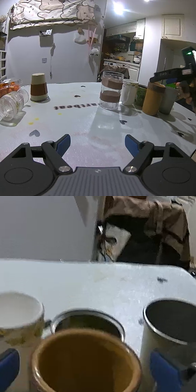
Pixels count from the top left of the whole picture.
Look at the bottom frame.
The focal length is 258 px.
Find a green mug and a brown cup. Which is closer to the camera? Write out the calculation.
Green mug: at (88, 322), depth ≈ 27.3 cm
Brown cup: at (86, 370), depth ≈ 19.1 cm
Comparison: 19.1 < 27.3
Closer to the camera: brown cup
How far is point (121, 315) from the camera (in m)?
0.429
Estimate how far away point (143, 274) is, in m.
0.595
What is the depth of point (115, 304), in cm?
46.2
